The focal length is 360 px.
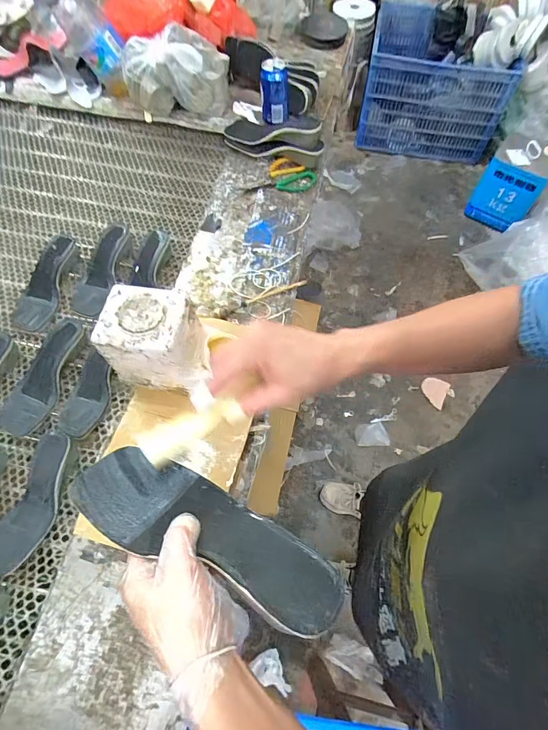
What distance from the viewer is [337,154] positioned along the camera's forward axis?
217.7 cm

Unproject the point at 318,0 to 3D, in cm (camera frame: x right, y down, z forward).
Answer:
(19.6, -154.8, 173.3)

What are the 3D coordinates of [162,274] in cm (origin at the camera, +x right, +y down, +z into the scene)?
(-23.2, -18.2, 79.6)

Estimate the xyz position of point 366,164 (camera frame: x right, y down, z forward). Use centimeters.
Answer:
(52.0, -109.2, 213.1)

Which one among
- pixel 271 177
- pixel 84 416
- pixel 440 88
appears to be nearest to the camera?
pixel 84 416

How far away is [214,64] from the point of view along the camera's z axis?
37.34 inches

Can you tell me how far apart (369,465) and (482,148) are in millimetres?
1749

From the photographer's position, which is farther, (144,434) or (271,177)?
(271,177)

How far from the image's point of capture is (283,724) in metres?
0.203

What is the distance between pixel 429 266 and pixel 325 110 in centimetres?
101.0

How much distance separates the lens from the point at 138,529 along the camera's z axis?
27.5 centimetres

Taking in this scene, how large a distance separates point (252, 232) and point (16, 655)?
0.841 meters

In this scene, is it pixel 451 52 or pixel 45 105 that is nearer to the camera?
pixel 45 105

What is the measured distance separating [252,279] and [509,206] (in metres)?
1.564

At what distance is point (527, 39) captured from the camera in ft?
5.348

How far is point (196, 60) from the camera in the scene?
0.899 meters

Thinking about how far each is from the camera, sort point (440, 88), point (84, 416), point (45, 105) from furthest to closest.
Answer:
point (440, 88)
point (45, 105)
point (84, 416)

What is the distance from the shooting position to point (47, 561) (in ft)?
1.762

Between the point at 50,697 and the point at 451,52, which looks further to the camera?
the point at 451,52

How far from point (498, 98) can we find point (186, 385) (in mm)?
2093

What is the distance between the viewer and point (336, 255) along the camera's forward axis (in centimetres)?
175.9

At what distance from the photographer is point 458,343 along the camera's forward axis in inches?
12.68

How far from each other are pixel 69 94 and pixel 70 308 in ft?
2.124
